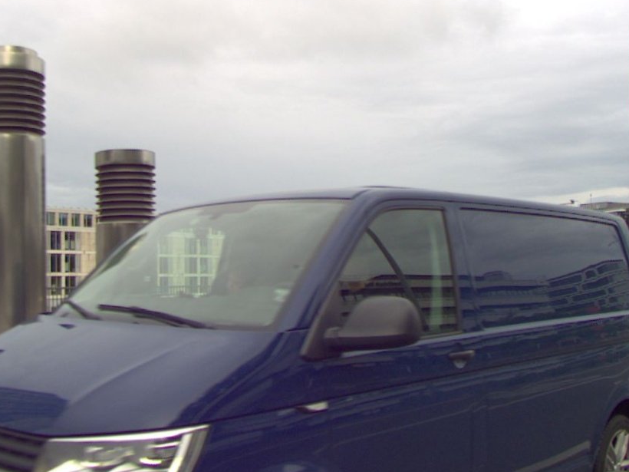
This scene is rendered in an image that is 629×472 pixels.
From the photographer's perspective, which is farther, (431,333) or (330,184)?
(330,184)

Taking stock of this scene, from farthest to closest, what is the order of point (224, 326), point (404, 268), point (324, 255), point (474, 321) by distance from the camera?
point (404, 268) > point (474, 321) > point (324, 255) > point (224, 326)

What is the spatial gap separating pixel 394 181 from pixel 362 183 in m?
0.23

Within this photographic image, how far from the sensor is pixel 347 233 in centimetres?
324

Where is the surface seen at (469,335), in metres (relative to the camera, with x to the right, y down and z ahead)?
(0.69, 0.44, 3.62)

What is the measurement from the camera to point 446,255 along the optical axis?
12.7ft

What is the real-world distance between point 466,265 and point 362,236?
2.30 feet

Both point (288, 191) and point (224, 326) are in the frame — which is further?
point (288, 191)

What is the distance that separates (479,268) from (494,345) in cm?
36

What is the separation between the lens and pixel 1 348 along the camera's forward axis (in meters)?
3.25

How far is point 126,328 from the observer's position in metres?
3.02

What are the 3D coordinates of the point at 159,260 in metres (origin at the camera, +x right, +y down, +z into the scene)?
(-0.89, 0.13, 4.28)

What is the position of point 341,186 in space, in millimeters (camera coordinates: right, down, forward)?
(118, -224, 3672)

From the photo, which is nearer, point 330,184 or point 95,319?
point 95,319

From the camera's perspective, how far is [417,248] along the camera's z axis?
13.3 feet

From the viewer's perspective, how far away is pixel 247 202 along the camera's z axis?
376cm

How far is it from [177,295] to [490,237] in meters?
1.59

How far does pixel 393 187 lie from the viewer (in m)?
3.52

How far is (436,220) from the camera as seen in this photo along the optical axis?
12.8ft

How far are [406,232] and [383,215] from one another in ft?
2.03

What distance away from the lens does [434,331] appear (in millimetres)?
3509

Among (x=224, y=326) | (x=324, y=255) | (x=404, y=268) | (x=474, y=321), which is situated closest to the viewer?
(x=224, y=326)

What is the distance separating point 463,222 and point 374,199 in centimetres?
67
